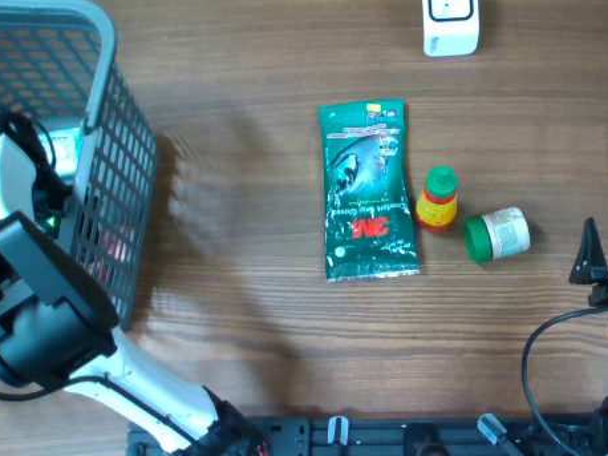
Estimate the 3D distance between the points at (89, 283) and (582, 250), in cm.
53.5
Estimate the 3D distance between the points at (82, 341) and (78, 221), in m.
0.319
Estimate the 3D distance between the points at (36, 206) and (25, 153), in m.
0.090
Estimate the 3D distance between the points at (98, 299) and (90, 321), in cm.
2.7
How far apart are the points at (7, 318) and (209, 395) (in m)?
0.264
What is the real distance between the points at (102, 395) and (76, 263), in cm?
12.9
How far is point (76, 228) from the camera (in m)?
0.776
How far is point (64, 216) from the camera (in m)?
0.748
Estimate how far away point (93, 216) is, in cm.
80.5
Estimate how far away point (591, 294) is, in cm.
72.0
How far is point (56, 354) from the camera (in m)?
0.501
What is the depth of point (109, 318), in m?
0.519
